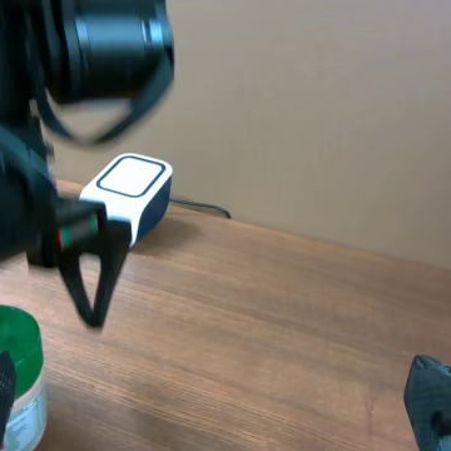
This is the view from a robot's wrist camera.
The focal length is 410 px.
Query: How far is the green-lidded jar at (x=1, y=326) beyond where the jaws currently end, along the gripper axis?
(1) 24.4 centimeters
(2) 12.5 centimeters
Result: 2
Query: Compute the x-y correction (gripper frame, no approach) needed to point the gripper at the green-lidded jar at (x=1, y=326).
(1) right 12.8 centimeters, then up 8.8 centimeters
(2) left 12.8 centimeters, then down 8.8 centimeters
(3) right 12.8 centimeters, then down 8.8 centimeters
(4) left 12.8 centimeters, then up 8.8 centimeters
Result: 2
